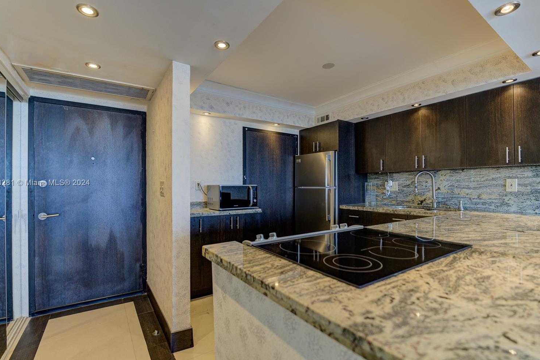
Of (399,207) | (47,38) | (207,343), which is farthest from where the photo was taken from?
(399,207)

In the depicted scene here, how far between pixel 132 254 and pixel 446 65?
405 centimetres

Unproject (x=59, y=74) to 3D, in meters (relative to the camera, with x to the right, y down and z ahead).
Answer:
(-1.85, -0.92, 2.20)

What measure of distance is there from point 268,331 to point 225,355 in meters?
0.43

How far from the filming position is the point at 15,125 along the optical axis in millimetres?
2389

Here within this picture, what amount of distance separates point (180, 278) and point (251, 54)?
2.18m

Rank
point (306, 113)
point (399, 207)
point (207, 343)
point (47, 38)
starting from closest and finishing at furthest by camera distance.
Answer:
point (47, 38)
point (207, 343)
point (399, 207)
point (306, 113)

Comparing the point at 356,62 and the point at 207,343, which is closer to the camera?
the point at 207,343

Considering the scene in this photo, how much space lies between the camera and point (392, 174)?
3.68m

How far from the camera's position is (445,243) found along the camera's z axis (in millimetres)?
1156

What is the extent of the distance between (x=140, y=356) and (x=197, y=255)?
1.10 metres

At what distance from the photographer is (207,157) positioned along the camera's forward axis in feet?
11.3

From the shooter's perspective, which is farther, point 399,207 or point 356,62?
point 399,207

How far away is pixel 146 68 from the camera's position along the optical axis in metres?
2.13

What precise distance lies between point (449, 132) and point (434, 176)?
1.95 feet

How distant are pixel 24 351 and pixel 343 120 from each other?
4.18m

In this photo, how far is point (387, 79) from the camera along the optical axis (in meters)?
3.24

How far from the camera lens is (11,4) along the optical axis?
4.56ft

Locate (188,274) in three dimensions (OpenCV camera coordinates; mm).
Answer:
(-660, 763, 2031)

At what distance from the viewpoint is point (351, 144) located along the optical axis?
385 cm

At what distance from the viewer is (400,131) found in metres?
3.35

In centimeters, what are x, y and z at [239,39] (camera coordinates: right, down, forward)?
(-21, -97, 177)

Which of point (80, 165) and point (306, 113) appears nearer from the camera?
point (80, 165)
